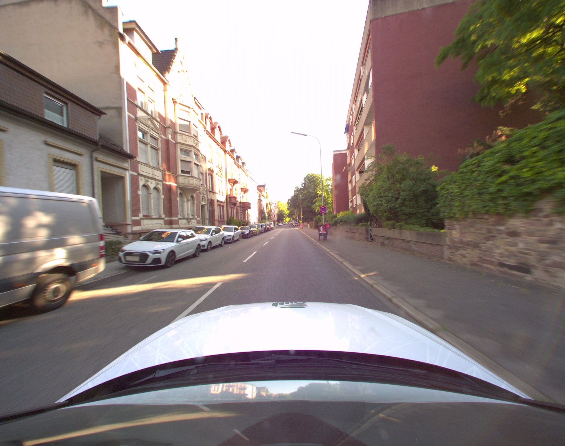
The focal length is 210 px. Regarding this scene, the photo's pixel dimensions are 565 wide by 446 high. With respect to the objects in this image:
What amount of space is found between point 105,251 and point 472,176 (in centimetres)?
960

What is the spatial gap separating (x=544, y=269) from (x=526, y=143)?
7.91 ft

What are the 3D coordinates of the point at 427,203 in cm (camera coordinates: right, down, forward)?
(612, -79, 917)

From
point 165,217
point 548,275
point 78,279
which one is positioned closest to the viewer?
point 548,275

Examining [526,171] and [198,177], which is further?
[198,177]

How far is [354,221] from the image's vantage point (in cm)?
1619

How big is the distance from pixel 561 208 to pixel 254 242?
16217 millimetres

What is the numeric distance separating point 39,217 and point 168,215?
14593mm

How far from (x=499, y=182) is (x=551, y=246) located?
1535mm

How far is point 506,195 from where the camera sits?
458cm

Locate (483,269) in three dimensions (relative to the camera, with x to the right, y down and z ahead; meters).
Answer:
(4.94, 1.19, 5.31)

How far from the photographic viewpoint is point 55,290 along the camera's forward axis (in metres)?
4.24

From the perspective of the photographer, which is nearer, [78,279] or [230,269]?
[78,279]

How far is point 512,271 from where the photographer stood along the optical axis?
15.3 ft

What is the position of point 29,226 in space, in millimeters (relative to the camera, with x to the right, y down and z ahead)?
(-4647, 86, 3823)

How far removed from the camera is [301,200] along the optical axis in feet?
238

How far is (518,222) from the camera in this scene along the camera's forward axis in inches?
179

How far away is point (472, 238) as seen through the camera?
5706 mm

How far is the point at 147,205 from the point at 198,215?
7373mm

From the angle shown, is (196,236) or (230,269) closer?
(230,269)

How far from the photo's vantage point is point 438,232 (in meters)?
6.94

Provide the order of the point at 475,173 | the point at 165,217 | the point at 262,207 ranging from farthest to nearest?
the point at 262,207 → the point at 165,217 → the point at 475,173

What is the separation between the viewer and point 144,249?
758 cm
